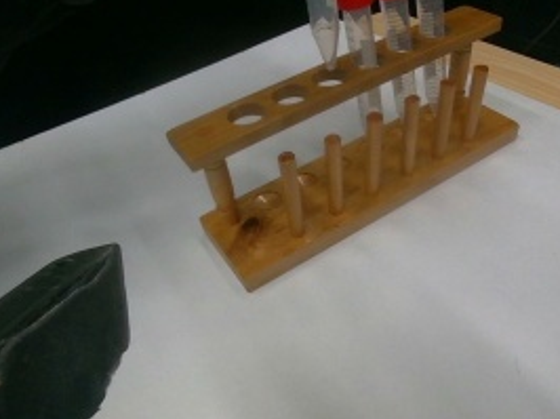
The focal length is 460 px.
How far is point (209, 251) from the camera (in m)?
0.310
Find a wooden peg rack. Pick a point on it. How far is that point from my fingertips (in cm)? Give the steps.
Where the fingertips would meet: at (338, 261), depth ≈ 11.2 cm
Wooden peg rack: at (274, 226), depth ≈ 29.7 cm
Ahead = object depth - fingertip depth = 29.7 - 11.2 = 18.5 cm
Right of the fingertips ≈ -2.7 cm
Down from the fingertips ≈ -1.2 cm
Straight-line distance = sqrt(ahead^2 + right^2 + down^2) = sqrt(18.5^2 + (-2.7)^2 + (-1.2)^2) = 18.7 cm
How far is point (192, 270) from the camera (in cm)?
29.9
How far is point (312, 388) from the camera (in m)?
0.234
